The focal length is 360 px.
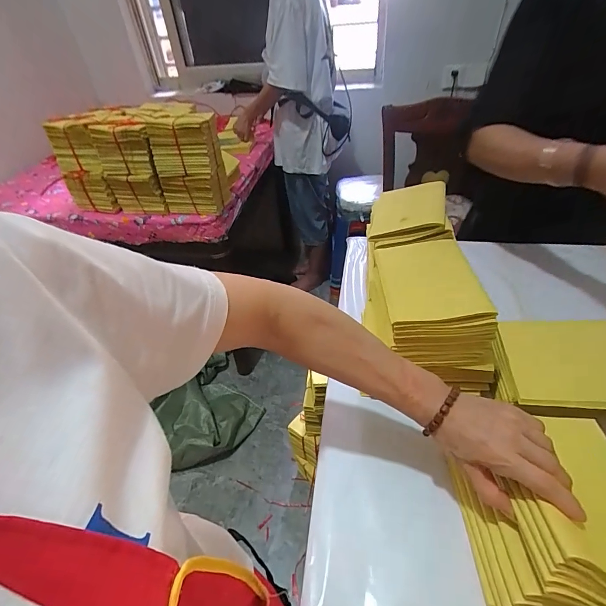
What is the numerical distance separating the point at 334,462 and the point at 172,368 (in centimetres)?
25.5

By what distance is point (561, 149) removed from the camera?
0.535 m

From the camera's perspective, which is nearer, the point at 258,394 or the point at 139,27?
the point at 258,394

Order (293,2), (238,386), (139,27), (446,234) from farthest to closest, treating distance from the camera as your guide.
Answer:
(139,27), (238,386), (293,2), (446,234)

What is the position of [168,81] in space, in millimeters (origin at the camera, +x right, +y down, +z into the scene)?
(-723, -1190, 1913)

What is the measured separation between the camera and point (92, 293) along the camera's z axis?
202 mm

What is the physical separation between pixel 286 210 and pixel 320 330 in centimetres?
157.5

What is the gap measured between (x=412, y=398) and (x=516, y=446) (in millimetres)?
92

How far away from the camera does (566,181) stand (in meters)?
0.550

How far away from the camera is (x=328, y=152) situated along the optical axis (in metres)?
1.555

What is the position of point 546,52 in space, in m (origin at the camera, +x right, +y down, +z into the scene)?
(0.567, -0.581, 0.830)

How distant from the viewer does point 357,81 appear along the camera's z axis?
177.3cm

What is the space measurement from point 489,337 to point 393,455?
183 millimetres

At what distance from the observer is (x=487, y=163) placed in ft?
2.109

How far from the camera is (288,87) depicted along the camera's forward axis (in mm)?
1269

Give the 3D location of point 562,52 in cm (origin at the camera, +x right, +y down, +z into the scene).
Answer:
(60.0, -58.0, 82.6)

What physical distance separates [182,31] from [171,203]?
123.9 cm

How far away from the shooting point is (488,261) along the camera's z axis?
77.3cm

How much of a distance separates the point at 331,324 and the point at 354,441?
0.198 m

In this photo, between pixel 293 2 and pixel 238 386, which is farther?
pixel 238 386

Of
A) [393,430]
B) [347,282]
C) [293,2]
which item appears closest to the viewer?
[393,430]

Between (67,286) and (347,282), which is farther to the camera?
(347,282)

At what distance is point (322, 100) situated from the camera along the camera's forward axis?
4.429 ft
